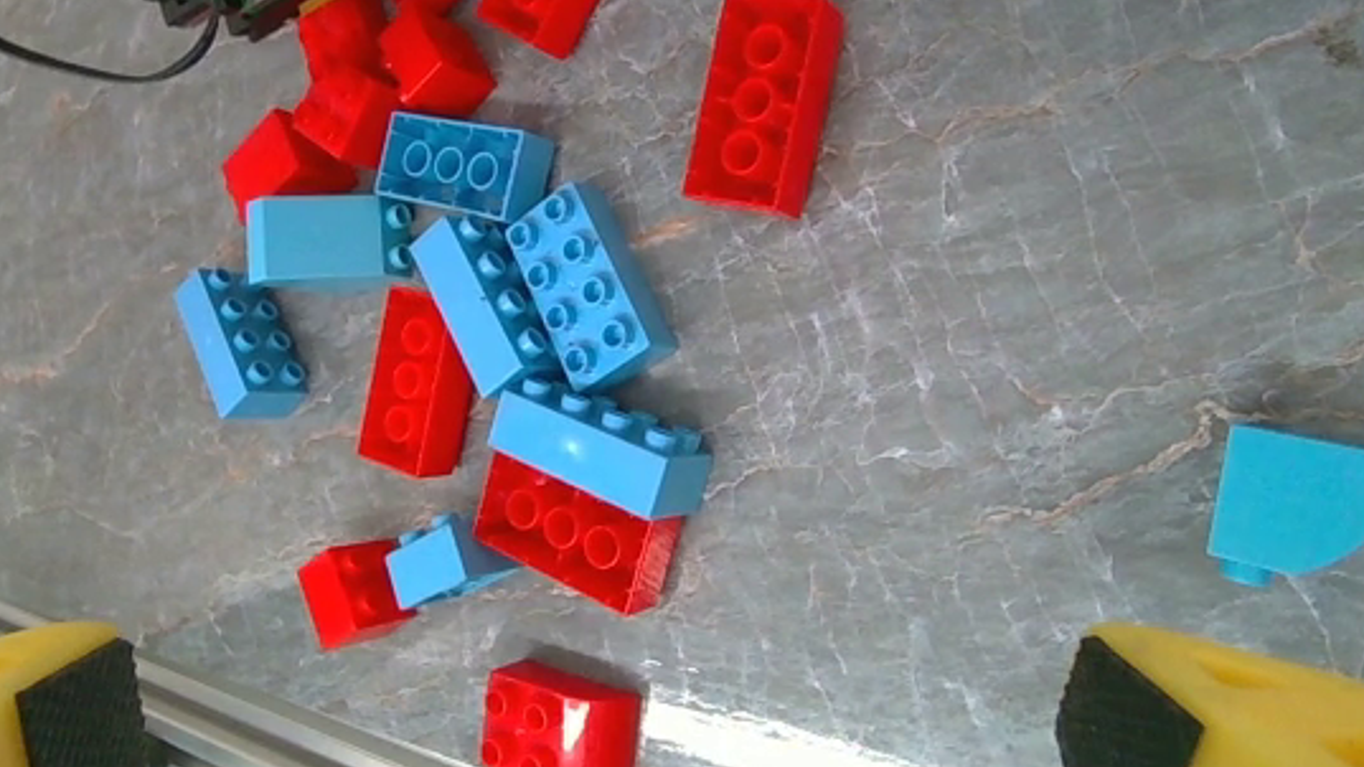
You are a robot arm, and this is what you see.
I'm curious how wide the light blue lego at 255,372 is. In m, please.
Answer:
0.035m
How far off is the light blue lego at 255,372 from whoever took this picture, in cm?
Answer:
39.1cm
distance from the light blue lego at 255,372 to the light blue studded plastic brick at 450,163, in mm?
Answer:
117mm
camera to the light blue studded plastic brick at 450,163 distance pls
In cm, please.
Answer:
36.1cm
